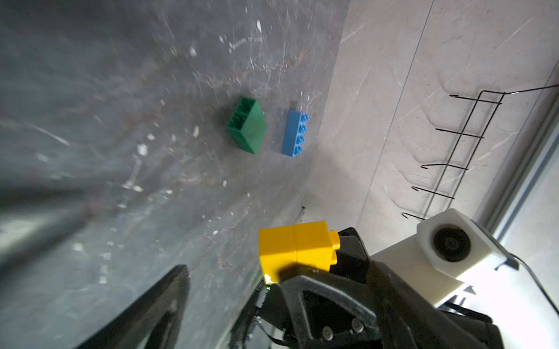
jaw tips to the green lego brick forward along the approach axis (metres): 0.10
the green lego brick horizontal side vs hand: left
